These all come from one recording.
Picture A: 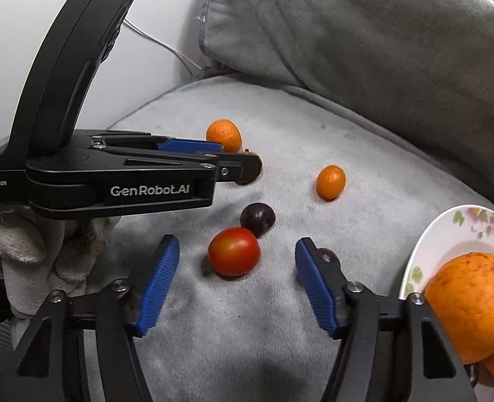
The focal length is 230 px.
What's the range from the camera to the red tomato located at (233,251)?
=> 13.6 centimetres from the camera.
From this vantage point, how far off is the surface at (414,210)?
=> 16.1 centimetres or so.
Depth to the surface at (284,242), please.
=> 16.2 centimetres, roughly.
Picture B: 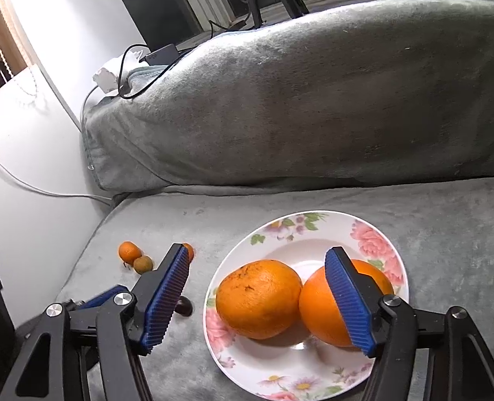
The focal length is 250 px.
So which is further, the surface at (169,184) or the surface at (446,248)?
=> That's the surface at (169,184).
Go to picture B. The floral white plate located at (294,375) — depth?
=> Roughly 15.7 centimetres from the viewpoint.
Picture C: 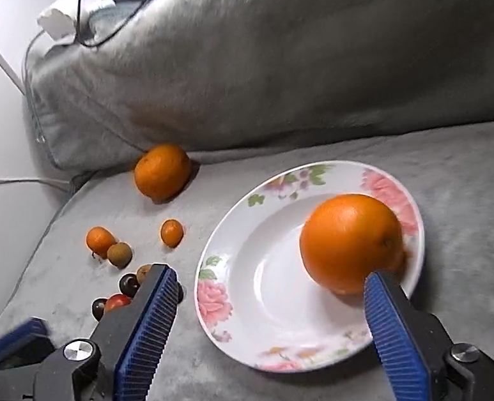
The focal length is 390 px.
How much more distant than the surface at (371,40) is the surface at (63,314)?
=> I'd say 13.5 centimetres.
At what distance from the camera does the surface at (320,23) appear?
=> 29.7 centimetres, roughly.
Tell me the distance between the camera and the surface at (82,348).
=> Its depth is about 7.9 centimetres.
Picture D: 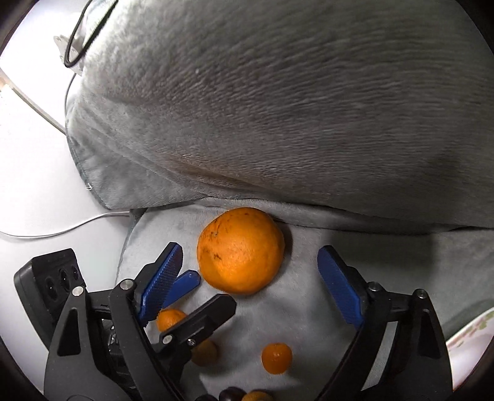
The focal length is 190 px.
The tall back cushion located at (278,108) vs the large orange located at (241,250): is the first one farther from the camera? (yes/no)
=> no
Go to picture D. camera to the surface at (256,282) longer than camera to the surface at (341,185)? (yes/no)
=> yes
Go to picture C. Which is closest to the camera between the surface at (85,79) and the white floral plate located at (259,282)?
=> The white floral plate located at (259,282) is closest.
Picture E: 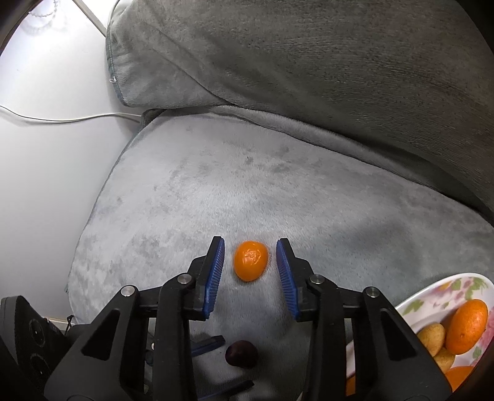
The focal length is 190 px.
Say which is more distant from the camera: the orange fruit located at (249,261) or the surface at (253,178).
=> The surface at (253,178) lies farther out.
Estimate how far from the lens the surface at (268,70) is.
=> I'd estimate 12.1 centimetres.
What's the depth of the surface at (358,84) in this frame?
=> The surface at (358,84) sits about 8.3 centimetres away.
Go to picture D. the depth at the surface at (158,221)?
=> Its depth is about 26.0 centimetres.
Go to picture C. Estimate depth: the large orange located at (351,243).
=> Close to 22.5 centimetres.
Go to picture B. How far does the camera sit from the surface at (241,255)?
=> 25.5 centimetres, roughly.
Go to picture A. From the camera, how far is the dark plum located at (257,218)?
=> Depth: 15.9 centimetres.
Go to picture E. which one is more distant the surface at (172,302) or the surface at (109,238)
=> The surface at (109,238) is the more distant one.
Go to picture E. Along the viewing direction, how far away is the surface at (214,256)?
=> Roughly 9.8 centimetres.
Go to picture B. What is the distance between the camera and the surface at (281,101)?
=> It's roughly 23.3 centimetres from the lens.
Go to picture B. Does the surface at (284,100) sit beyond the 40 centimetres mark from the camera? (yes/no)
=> no
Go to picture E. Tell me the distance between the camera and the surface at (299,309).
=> 6.4 centimetres, roughly.
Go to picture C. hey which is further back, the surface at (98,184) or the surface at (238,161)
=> That would be the surface at (98,184).
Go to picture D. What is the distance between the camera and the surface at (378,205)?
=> The surface at (378,205) sits about 8.6 centimetres away.
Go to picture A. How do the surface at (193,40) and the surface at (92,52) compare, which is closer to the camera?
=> Going with the surface at (92,52).
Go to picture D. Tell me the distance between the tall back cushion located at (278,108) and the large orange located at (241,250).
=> approx 9.2 centimetres
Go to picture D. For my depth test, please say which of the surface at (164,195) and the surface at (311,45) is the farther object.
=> That would be the surface at (164,195).
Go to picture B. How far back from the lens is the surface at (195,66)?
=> Maybe 25.1 centimetres.
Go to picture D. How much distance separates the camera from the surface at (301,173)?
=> It's roughly 8.0 centimetres from the lens.
